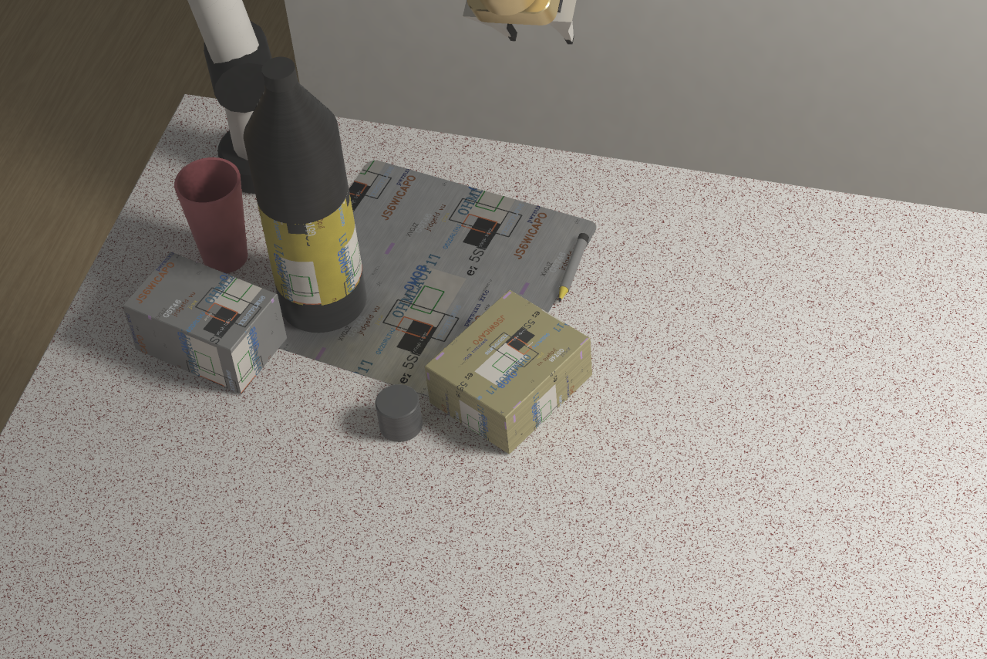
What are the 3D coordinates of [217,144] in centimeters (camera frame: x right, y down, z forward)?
(-29.7, -19.9, 231.1)

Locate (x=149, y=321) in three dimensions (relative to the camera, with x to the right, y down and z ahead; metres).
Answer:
(-0.332, -0.008, 2.067)

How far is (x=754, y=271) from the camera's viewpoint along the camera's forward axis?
213.6 centimetres

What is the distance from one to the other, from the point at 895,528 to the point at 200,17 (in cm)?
82.6

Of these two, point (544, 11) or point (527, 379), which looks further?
point (544, 11)

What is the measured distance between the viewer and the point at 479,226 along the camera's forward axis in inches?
86.68

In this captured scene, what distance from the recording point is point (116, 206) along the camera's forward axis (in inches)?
133.51

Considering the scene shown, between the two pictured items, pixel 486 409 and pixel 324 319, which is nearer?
pixel 486 409

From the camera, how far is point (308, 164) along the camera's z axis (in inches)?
76.82

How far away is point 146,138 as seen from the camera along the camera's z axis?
3.490 meters

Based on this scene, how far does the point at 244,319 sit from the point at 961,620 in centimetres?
72.1

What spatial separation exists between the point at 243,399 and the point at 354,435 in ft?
0.398

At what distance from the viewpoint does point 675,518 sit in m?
1.945

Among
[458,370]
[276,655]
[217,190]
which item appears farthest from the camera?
[217,190]

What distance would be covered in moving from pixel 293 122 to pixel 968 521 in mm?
704

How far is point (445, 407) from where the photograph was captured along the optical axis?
203.4cm

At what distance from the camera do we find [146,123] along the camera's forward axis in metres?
3.513
